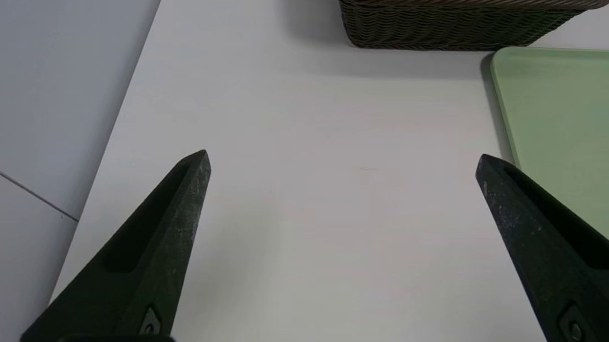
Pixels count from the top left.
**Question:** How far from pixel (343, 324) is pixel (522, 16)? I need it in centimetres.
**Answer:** 35.6 centimetres

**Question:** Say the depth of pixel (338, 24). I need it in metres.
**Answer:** 0.468 metres

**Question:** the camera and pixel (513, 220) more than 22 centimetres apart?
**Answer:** Nope

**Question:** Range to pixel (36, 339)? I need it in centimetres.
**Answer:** 6.2 centimetres

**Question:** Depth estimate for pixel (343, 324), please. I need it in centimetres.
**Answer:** 29.3 centimetres

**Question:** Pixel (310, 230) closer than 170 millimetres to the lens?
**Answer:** Nope

